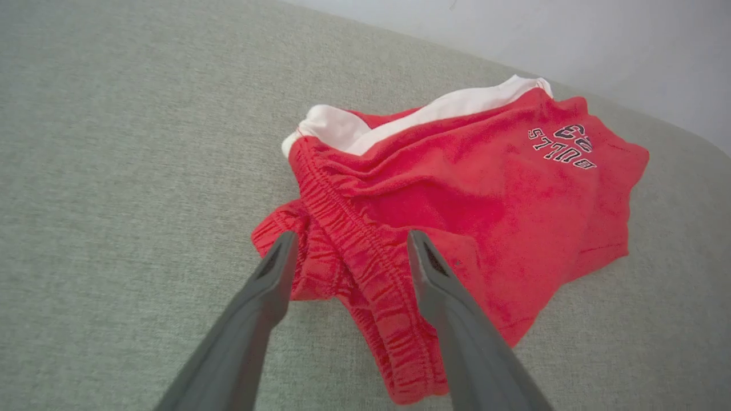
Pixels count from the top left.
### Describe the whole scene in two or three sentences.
A crumpled red garment with a white section and dark lettering outlined in white lies on a plain grey-green surface. Two dark gripper fingers reach in from the bottom of the view, and a pale area fills the upper right corner.

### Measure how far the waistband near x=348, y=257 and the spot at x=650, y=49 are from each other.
24.1 in

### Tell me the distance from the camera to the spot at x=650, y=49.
16.8 in

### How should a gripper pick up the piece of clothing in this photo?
Pinch a raised fold of the cloth gently and lift slowly so the fabric doesn't slip or get stretched.

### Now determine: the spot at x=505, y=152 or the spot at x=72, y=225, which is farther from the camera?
the spot at x=505, y=152

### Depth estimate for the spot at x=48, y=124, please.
6.2 in

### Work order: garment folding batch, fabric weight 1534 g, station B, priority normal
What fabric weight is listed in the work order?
The work order lists a fabric weight of 1534 g.

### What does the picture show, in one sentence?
It shows a gripper's two fingers above a rumpled red and white piece of clothing on a grey-green surface.

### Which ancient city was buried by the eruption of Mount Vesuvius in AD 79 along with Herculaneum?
The Roman city of Pompeii was buried in that eruption.

